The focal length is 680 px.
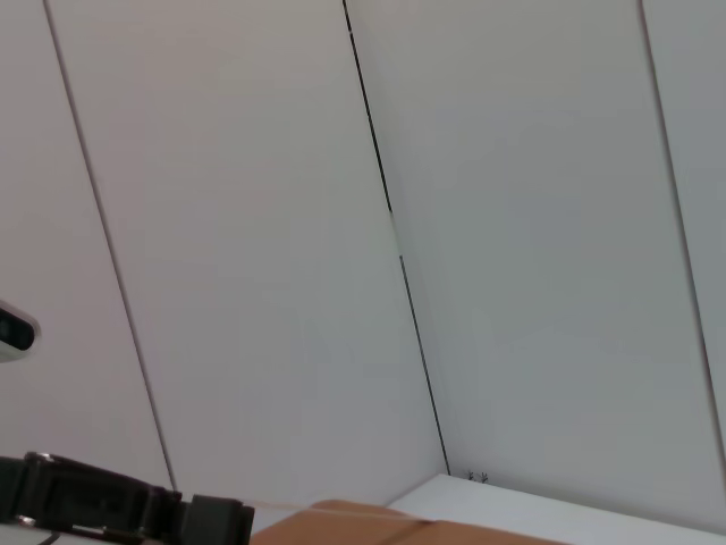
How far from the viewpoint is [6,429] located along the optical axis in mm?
703

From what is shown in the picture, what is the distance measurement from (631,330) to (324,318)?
391mm

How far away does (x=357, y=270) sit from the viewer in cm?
98.0

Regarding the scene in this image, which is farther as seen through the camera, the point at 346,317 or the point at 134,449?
the point at 346,317

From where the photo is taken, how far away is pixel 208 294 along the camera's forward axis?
2.745 ft

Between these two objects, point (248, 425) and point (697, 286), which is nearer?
point (697, 286)

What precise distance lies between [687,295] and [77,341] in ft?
2.127

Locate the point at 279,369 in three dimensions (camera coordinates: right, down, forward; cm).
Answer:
(-11.9, 12.4, 89.5)

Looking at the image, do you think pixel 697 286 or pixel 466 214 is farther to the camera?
pixel 466 214

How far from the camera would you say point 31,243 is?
0.723 m

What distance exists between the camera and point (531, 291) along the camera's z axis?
2.854 feet

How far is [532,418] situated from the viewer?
3.010ft

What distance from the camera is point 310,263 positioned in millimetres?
929

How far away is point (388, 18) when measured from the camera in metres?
0.944

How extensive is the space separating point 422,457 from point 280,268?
0.373 m

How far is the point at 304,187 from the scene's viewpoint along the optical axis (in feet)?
3.046

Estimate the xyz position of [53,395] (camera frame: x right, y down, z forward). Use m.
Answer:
(-0.334, 0.128, 0.731)

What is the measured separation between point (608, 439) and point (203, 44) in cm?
68.6

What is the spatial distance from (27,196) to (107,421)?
0.835ft

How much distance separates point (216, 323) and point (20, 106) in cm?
31.6

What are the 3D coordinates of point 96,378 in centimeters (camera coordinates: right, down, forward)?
(-29.9, 11.4, 75.6)
